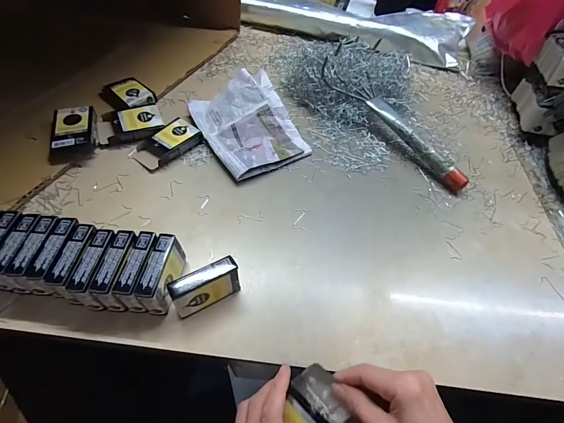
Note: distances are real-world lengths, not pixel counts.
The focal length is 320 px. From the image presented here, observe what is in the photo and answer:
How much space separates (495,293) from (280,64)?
0.565 m

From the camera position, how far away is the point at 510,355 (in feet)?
1.162

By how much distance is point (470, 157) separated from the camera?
21.70 inches

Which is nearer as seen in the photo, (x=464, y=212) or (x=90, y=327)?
(x=90, y=327)

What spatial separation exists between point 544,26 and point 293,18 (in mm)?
479

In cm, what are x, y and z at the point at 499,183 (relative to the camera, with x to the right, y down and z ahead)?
(35.4, -4.6, 51.2)

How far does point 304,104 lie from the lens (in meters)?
0.588

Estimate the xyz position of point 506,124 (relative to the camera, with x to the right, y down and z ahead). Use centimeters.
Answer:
(43.1, -16.8, 60.7)

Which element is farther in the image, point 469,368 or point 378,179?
point 378,179

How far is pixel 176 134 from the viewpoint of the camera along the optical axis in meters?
0.495

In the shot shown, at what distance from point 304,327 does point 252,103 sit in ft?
1.190

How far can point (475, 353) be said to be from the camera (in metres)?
0.349

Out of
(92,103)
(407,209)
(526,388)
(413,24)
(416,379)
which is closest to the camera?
(416,379)

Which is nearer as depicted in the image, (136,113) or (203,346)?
(203,346)

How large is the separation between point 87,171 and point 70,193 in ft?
0.152

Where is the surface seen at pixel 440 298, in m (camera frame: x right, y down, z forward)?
(0.196, 0.107, 0.389)

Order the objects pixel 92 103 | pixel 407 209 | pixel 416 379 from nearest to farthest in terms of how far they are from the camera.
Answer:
pixel 416 379 < pixel 407 209 < pixel 92 103

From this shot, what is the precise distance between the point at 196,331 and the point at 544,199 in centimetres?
54.7

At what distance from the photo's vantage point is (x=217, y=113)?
536mm

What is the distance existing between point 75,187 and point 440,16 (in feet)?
2.714

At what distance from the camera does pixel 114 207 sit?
0.433 meters

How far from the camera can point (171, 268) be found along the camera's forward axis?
0.348 metres

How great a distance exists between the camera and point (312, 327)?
0.358 metres
